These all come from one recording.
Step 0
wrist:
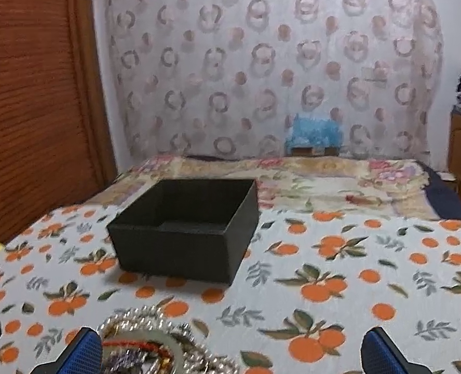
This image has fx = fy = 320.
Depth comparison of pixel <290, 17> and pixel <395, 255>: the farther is pixel <290, 17>.
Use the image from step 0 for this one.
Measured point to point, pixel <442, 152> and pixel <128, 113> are 2.3 m apart.
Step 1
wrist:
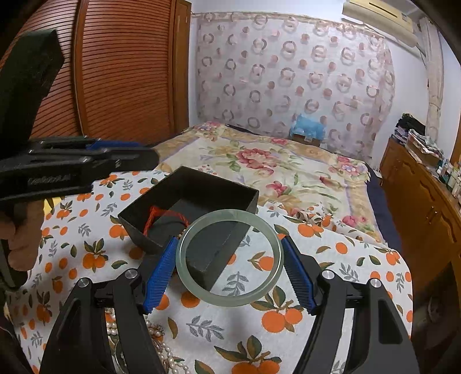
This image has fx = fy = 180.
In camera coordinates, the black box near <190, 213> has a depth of 0.3 m.
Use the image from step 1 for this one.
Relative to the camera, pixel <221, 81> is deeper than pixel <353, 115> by 0.4 m.
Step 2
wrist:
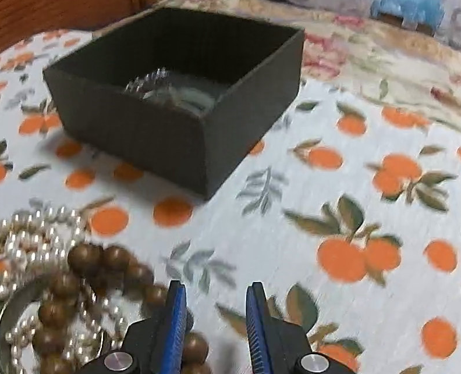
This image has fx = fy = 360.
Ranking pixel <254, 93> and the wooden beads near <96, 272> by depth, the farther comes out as pixel <254, 93>.
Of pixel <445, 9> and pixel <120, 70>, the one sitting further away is pixel <445, 9>.
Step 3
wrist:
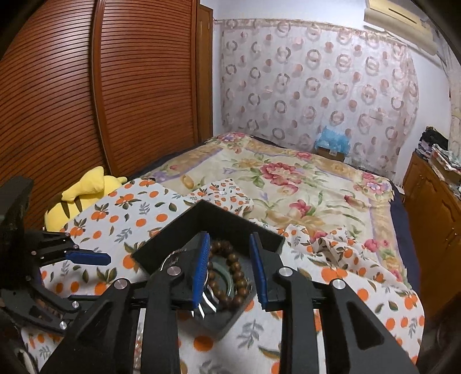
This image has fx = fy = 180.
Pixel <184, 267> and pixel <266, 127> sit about 2.1 m from each other.
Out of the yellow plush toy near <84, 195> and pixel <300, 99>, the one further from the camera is pixel <300, 99>.
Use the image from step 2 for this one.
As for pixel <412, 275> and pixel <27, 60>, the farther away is pixel <27, 60>.
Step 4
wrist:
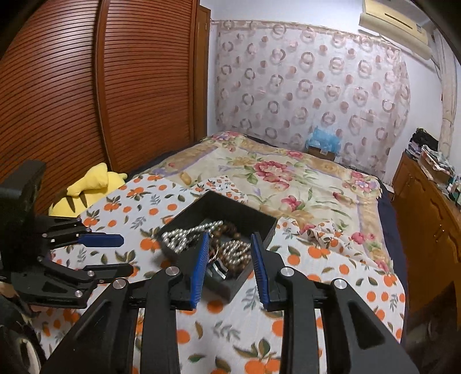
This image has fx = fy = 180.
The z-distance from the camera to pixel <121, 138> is 0.8 m.
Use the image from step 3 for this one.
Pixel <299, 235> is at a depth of 0.5 m.
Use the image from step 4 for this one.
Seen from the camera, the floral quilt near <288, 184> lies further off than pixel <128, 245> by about 0.7 m.
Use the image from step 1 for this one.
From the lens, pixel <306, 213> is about 0.5 m away.
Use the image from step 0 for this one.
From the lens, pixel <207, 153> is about 2.3 m away.
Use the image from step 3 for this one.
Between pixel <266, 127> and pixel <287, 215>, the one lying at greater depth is pixel <266, 127>.
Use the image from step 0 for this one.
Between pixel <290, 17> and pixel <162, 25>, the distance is 0.9 m.
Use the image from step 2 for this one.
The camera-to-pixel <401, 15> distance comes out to 1.5 m.
